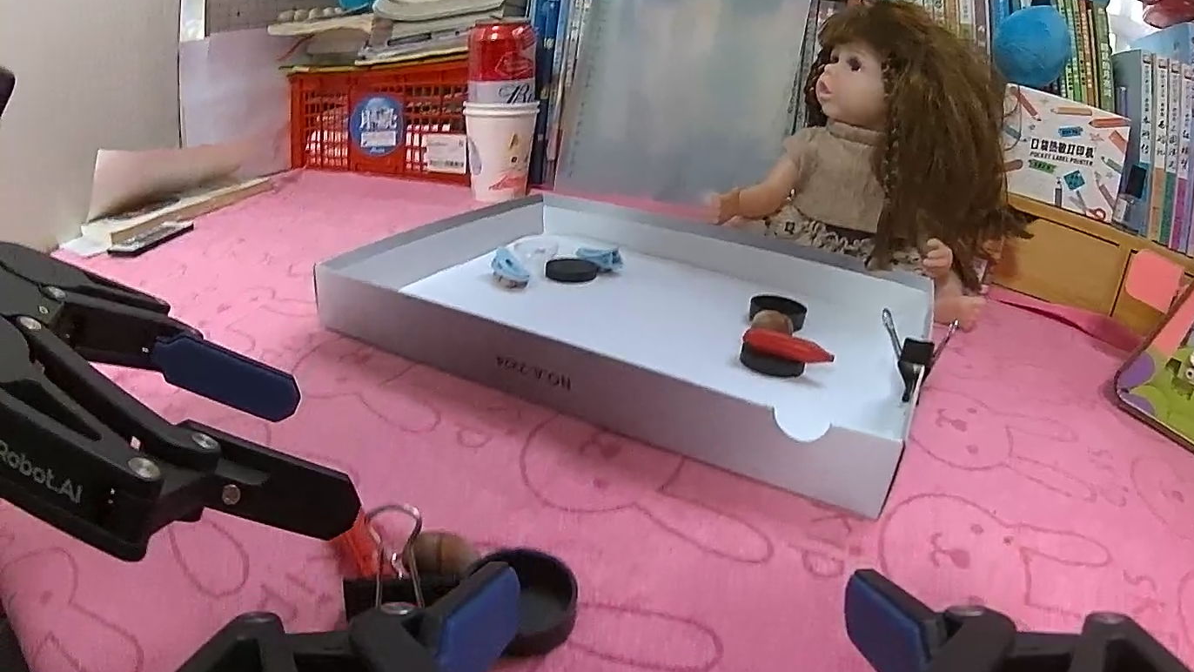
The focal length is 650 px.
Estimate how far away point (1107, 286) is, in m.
0.469
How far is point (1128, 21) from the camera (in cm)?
46.5
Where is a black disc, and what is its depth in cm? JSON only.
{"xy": [573, 271], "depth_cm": 39.9}
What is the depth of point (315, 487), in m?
0.147
